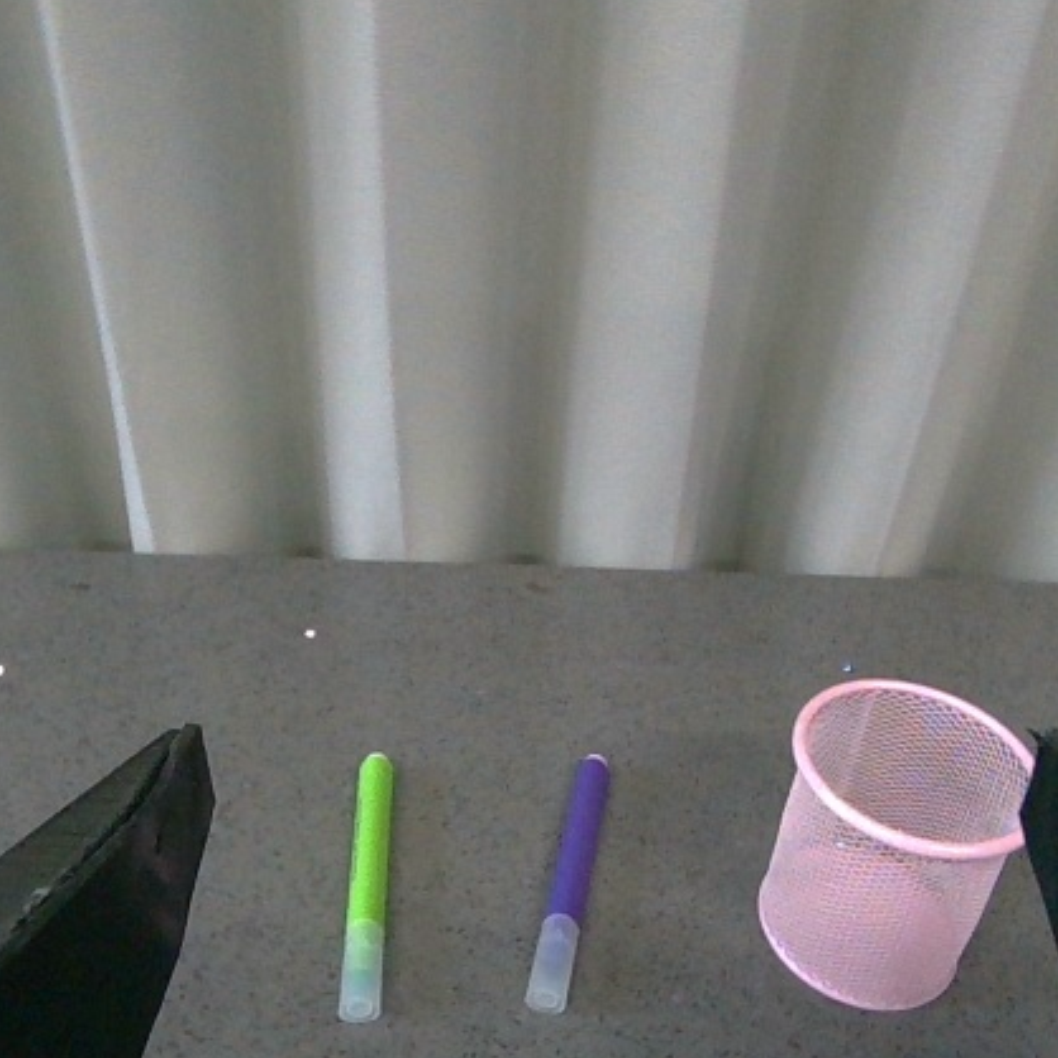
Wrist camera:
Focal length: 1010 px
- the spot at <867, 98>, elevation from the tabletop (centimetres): 28.8
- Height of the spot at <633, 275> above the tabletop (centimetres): 19.4
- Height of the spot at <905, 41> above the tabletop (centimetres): 31.7
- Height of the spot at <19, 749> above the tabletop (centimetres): 0.0
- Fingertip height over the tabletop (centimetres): 27.9
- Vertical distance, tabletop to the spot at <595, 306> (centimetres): 17.3
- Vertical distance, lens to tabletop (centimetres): 35.0
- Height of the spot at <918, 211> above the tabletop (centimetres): 23.6
